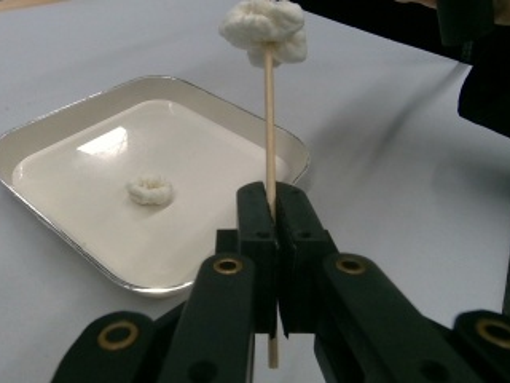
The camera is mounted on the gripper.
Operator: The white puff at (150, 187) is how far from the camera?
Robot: 0.195 metres.
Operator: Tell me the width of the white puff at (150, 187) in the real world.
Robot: 0.024 metres.
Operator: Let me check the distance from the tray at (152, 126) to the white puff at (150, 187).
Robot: 0.073 metres.
